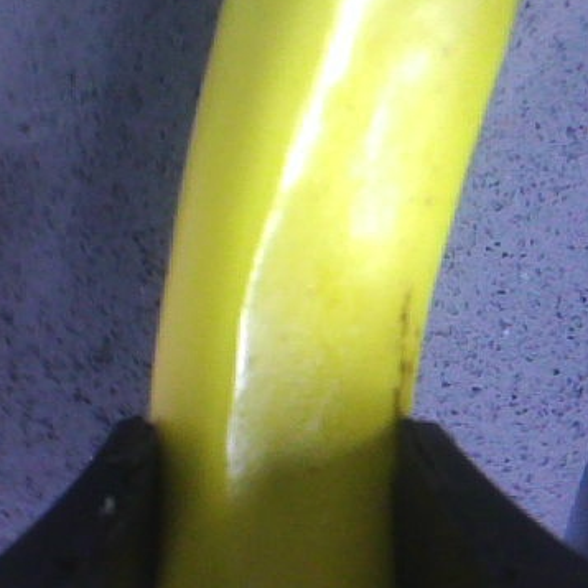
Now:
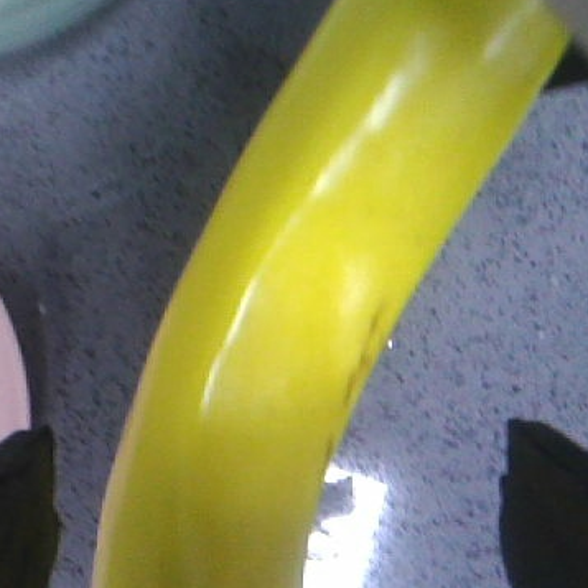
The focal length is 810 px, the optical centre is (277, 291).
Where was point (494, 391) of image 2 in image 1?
[453, 391]
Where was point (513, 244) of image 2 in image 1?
[485, 231]
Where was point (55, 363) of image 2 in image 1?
out of view
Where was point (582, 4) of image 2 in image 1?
moved
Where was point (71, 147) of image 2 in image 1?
out of view
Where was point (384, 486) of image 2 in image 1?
hidden
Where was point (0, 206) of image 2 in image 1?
out of view
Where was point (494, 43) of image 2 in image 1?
moved
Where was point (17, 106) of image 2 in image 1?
out of view
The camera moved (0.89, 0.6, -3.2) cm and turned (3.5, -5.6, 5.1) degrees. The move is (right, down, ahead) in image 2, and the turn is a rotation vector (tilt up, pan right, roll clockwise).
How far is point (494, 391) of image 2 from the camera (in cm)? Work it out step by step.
In image 1: (453, 391)
Lens distortion: small
Without the rotation = (453, 391) rotated by (-3.5, 5.6, -5.1) degrees = (551, 425)
Shift in x = 551 - 494 = 57 px
Pixels from centre = 551 - 277 = 274 px
Depth = (focal length * move right - pixels from centre * move ahead) / shift = (810 * 0.89 - 274 * (-3.2)) / 57 = (720.9 - (-876.8)) / 57 = 1597.7 / 57 = 28.0 cm
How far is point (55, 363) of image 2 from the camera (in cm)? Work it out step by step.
In image 1: out of view, so can't triangulate
Estimated depth ≈ 27.0 cm
